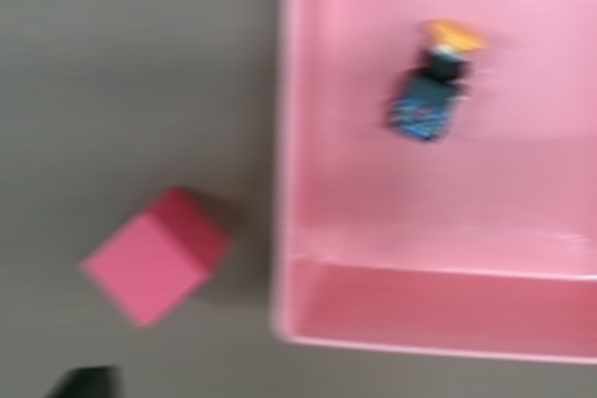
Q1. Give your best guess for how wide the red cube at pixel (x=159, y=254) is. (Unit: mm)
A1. 80

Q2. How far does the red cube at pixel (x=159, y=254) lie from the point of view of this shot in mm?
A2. 541

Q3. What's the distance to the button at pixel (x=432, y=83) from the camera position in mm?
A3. 548

